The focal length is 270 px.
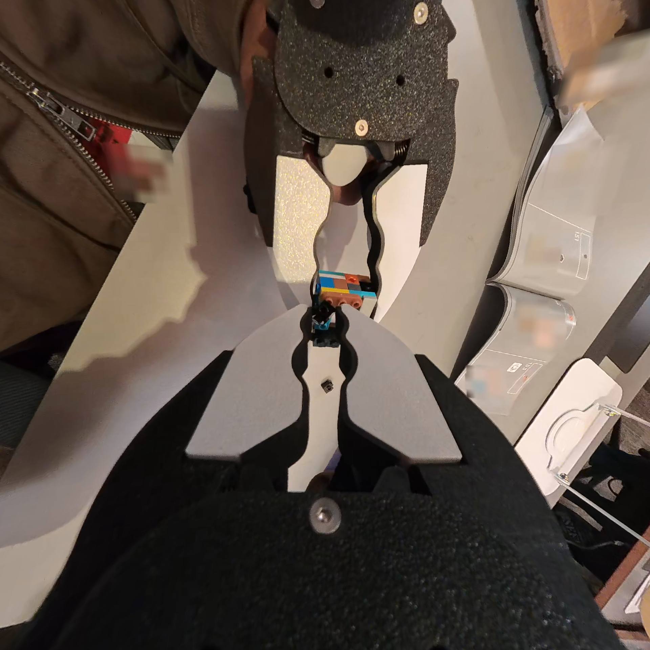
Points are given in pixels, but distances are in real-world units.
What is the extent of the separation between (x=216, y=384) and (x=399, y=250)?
0.384 ft

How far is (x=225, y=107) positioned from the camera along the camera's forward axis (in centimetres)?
20.9

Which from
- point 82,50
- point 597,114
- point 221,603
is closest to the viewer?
point 221,603

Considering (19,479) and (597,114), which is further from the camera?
(597,114)

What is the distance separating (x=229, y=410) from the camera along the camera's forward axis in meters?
0.074

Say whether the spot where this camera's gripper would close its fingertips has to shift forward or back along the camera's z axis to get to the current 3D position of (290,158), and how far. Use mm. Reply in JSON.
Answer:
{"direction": "back", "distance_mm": 23}

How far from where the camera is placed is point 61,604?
0.042m

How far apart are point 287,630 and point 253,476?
2.5cm

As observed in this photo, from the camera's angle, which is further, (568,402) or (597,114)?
(568,402)

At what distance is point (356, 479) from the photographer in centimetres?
28.9

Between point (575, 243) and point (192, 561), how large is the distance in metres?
0.448

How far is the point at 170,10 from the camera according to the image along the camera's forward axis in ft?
0.658

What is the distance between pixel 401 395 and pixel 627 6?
48.8 centimetres

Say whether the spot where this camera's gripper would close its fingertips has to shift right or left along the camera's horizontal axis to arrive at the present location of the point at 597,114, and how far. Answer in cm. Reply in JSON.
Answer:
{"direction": "right", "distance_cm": 30.4}

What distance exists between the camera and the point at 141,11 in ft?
0.614

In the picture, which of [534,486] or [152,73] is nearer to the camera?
[534,486]

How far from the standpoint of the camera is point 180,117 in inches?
9.81

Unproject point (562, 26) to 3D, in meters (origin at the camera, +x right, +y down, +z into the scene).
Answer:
(0.227, -0.286, 0.261)

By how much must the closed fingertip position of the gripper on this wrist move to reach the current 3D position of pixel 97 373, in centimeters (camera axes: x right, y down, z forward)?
(-19.2, 4.9, 8.6)

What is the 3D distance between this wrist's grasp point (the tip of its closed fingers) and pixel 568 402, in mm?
490

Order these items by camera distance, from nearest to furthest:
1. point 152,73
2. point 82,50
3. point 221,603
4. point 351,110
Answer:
point 221,603 < point 351,110 < point 82,50 < point 152,73

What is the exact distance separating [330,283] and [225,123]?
16.6 centimetres

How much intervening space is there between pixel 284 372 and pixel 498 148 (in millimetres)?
339

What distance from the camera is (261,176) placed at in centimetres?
12.3

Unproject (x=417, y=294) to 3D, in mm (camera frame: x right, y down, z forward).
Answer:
(103, -34, 302)

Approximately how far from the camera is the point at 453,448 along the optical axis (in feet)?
0.217

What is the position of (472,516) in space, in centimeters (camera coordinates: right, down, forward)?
(2.9, 3.8, 5.4)
